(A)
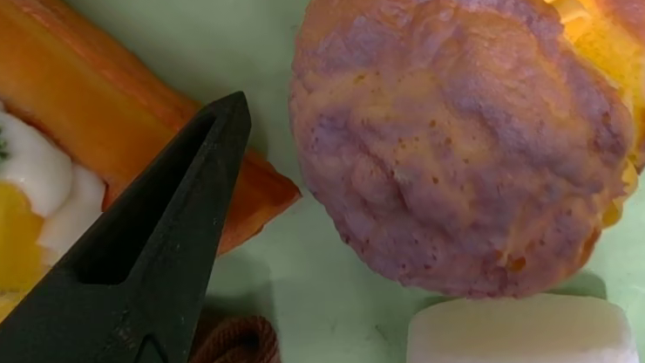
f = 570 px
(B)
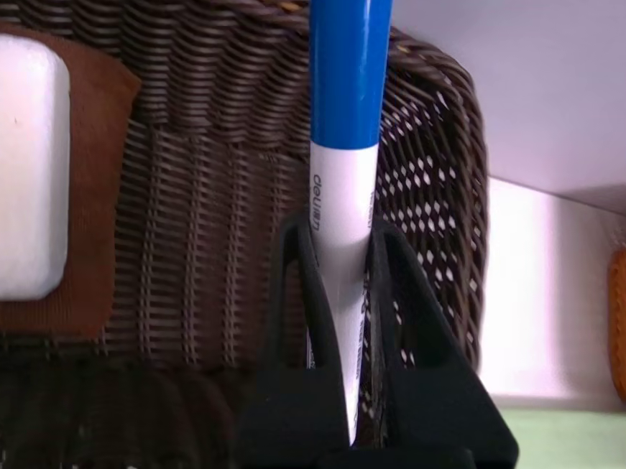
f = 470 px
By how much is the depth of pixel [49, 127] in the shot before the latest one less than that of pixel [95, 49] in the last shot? 7.6 centimetres
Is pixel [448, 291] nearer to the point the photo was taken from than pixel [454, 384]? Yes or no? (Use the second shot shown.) no
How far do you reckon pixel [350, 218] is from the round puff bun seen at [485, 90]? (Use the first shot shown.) 2.9 centimetres
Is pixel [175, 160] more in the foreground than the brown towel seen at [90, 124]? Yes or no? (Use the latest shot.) no
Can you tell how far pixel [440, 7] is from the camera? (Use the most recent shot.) 19.2 centimetres
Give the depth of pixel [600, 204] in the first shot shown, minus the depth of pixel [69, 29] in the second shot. -10.2 centimetres
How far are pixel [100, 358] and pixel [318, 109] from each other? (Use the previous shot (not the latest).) 4.1 centimetres
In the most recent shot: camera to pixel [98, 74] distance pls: 18.8 centimetres
